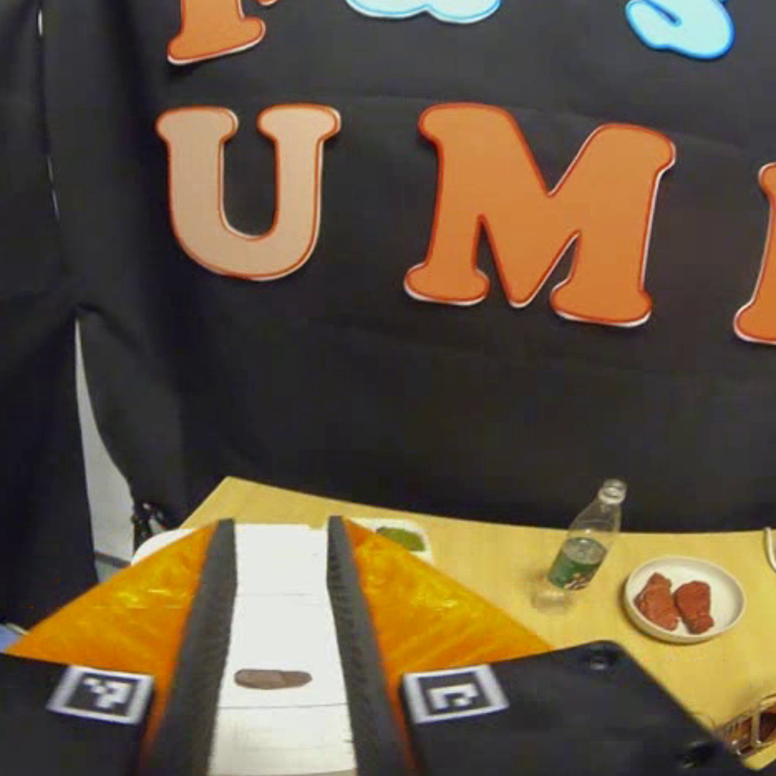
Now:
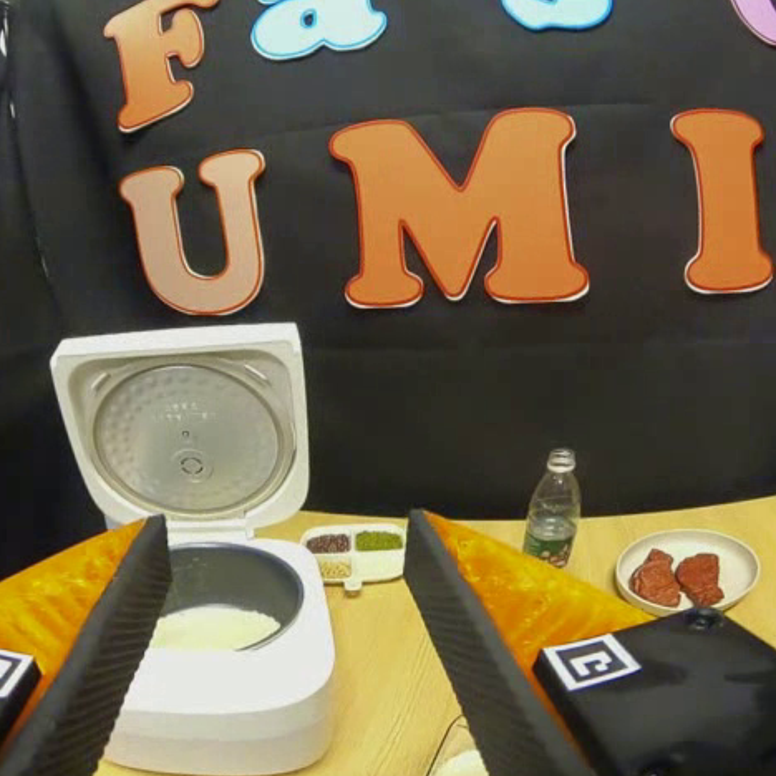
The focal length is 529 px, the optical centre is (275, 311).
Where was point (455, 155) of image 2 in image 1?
[551, 157]
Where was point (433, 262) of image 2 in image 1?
[505, 264]
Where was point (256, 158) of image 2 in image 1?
[330, 117]
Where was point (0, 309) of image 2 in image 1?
[1, 245]
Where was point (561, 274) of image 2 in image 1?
[627, 298]
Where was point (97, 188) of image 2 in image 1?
[125, 117]
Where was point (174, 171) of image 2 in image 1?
[228, 115]
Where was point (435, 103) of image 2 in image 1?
[538, 99]
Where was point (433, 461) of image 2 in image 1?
[460, 463]
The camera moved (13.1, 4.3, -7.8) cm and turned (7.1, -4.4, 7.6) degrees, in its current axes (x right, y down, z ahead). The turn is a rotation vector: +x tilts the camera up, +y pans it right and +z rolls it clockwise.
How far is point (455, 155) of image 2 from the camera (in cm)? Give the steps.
In image 1: (551, 157)
Lens distortion: too large to triangulate
Estimated depth ≈ 69.3 cm
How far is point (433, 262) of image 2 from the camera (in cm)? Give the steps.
In image 1: (505, 264)
Lens distortion: too large to triangulate
Estimated depth ≈ 73.6 cm
